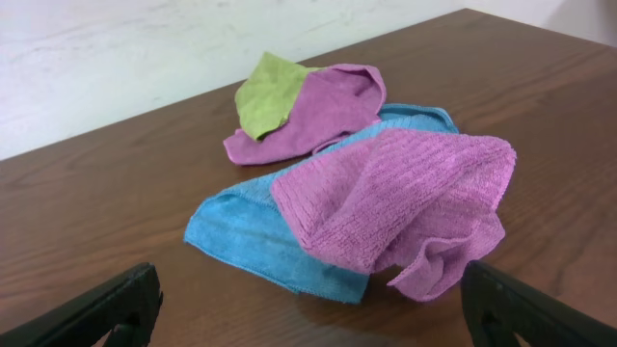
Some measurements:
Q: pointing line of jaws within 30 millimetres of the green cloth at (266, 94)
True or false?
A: False
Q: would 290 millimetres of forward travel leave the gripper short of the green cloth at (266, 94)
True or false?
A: True
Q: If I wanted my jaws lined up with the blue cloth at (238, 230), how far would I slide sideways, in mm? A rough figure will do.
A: Left by 67 millimetres
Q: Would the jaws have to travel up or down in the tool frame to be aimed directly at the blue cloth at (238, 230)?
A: Down
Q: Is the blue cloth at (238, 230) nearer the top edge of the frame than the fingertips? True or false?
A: True
